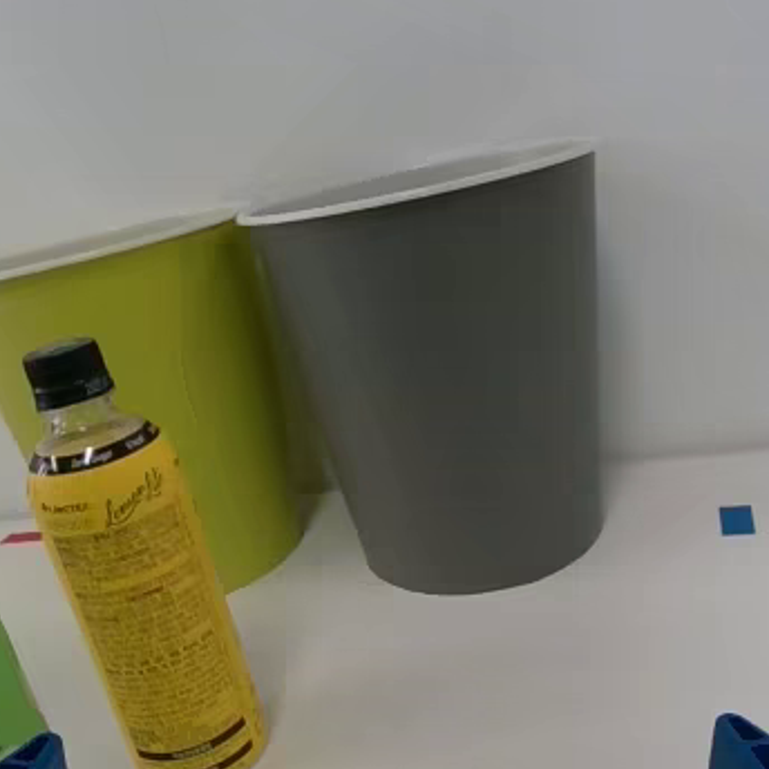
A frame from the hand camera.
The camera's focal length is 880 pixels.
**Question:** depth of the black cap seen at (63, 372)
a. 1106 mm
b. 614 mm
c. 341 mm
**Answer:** c

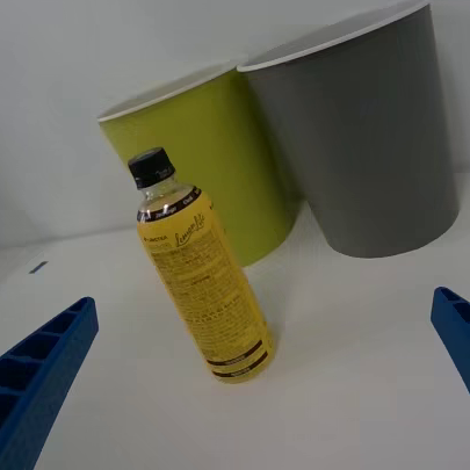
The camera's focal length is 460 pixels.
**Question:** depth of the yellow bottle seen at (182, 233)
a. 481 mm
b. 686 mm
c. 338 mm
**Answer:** c

